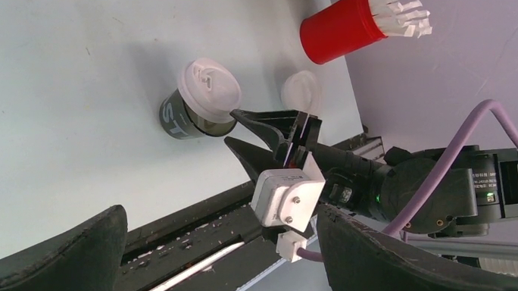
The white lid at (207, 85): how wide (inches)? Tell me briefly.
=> Around 2.9 in, I'd say.
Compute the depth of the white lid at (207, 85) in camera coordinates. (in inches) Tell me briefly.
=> Depth: 15.5 in.
